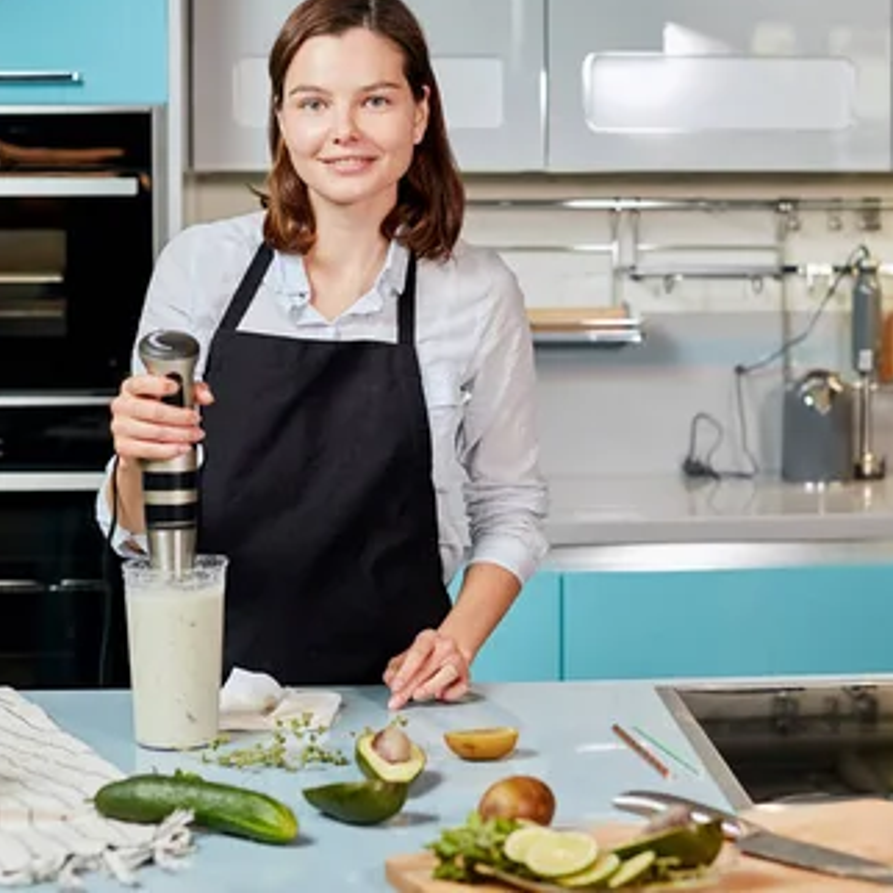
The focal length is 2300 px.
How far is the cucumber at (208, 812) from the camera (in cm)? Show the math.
Endpoints: (96, 792), (297, 822)
Physical size: about 16.5 cm
Apparent size = sqrt((297 - 96)^2 + (822 - 792)^2) = 203 px
Distance = focal length * physical size / apparent size = 2300 * 16.5 / 203 = 186.9 cm
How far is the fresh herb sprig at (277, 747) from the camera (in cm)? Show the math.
Endpoints: (202, 760), (341, 749)
Physical size: about 12.8 cm
Apparent size = sqrt((341 - 202)^2 + (760 - 749)^2) = 139 px
Distance = focal length * physical size / apparent size = 2300 * 12.8 / 139 = 211.8 cm
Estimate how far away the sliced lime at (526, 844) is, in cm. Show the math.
Endpoints: (539, 825), (510, 859)
Physical size: about 3.3 cm
Apparent size = sqrt((539 - 510)^2 + (859 - 825)^2) = 45 px
Distance = focal length * physical size / apparent size = 2300 * 3.3 / 45 = 168.7 cm
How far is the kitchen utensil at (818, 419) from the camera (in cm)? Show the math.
Endpoints: (818, 369), (817, 483)
Physical size: about 21.8 cm
Apparent size = sqrt((818 - 817)^2 + (483 - 369)^2) = 114 px
Distance = focal length * physical size / apparent size = 2300 * 21.8 / 114 = 439.8 cm
